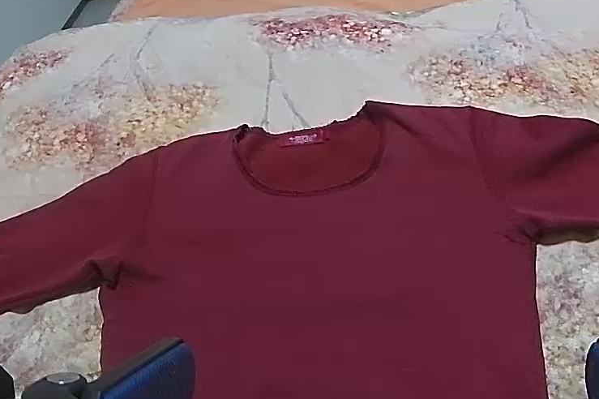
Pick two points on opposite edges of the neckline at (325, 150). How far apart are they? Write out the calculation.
True size ≈ 16.7 cm
Opposite edges: (237, 168), (385, 139)
Size in pixels = √((385 - 237)² + (168 - 139)²) = 151 px
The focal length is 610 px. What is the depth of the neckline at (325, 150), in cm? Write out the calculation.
Distance from the camera = focal length · true size / size in pixels = 610 · 16.7 / 151 = 67.5 cm
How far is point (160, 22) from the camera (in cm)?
86.2
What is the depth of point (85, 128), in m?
0.704
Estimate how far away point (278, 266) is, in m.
0.569
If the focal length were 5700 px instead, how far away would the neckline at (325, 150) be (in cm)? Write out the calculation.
Distance from the camera = focal length · true size / size in pixels = 5700 · 16.7 / 151 = 630.4 cm
